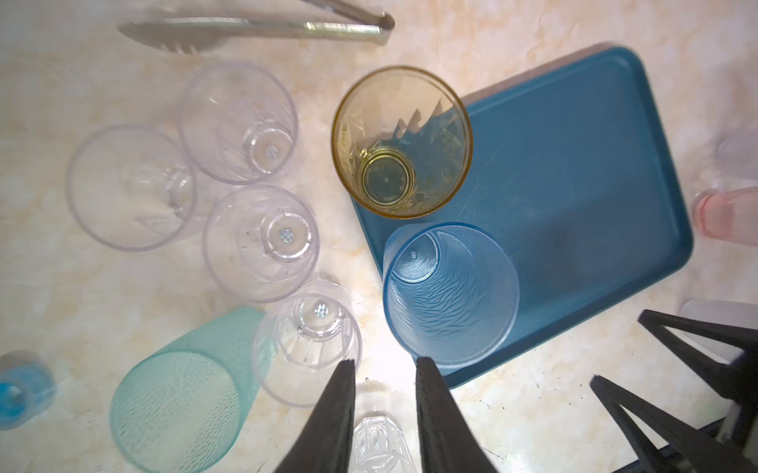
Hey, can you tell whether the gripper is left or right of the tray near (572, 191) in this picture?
left
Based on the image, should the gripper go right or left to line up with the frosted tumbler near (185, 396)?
left
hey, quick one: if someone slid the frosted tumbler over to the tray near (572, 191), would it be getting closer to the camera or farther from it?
farther
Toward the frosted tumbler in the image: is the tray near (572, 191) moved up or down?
down
